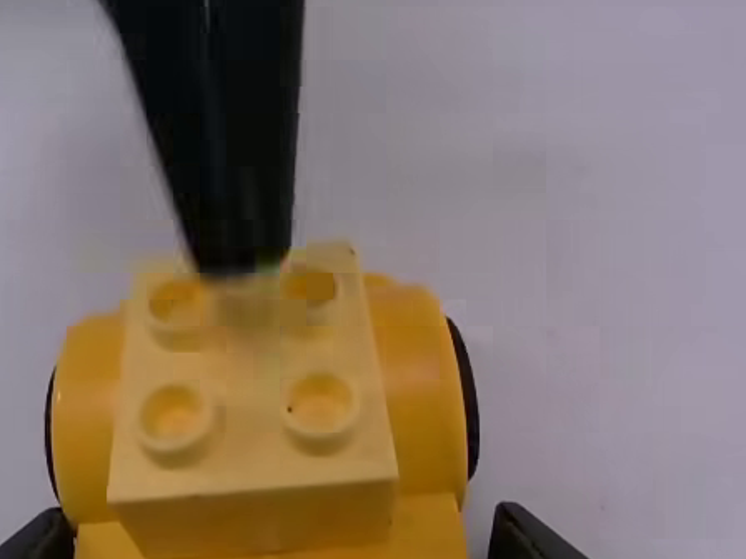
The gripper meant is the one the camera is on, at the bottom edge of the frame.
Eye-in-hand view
Tell me the sideways distance I'd have to cover to line up with the pale yellow block at pixel (x=250, y=483).
4 millimetres left
Up or down in the image to point at the pale yellow block at pixel (x=250, y=483)?
[a] up
[b] down
[a] up
